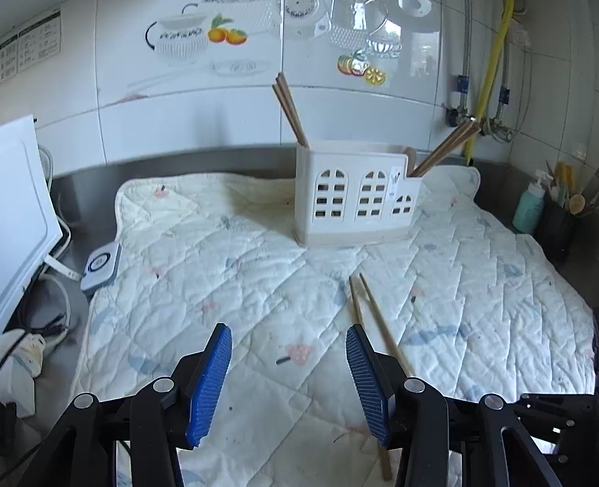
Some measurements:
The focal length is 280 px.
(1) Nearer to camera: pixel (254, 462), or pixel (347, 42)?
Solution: pixel (254, 462)
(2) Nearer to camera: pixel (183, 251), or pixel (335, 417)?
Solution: pixel (335, 417)
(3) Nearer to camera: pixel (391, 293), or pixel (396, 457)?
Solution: pixel (396, 457)
